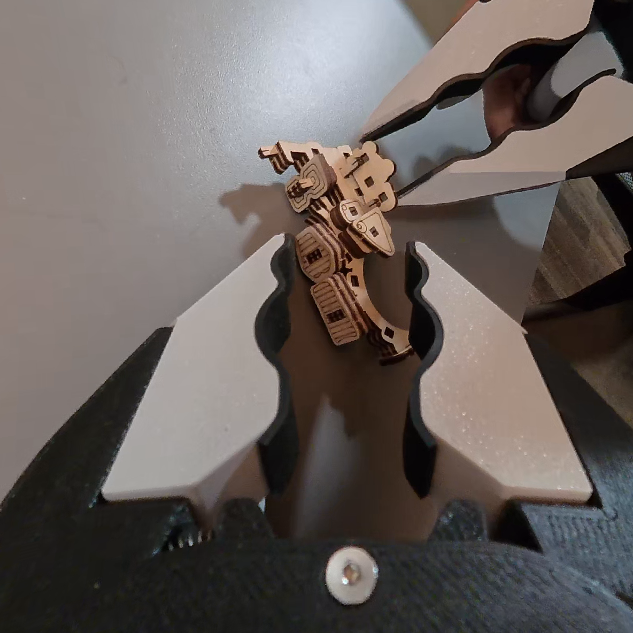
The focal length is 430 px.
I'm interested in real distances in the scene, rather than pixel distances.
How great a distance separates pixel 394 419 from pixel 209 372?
0.103 m

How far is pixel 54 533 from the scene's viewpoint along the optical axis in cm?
6.4

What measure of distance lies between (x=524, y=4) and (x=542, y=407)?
0.147 metres

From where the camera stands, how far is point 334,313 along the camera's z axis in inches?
5.87

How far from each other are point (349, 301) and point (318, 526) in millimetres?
72

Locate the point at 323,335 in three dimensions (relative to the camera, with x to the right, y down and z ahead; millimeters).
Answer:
(4, 6, 160)

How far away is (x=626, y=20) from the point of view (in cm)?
14.1

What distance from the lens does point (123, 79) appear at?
14.0cm

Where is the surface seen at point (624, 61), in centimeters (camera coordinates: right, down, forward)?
(12.5, -10.3, 15.2)

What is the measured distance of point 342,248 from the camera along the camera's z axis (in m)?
0.145

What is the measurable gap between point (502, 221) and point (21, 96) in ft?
0.781

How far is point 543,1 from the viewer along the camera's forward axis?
0.137 m

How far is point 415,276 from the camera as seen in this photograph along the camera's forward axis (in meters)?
0.121

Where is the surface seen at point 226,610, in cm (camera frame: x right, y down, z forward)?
(-0.9, 3.2, 5.1)

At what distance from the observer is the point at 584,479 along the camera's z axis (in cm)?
6.3

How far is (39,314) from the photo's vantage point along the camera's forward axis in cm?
11.5
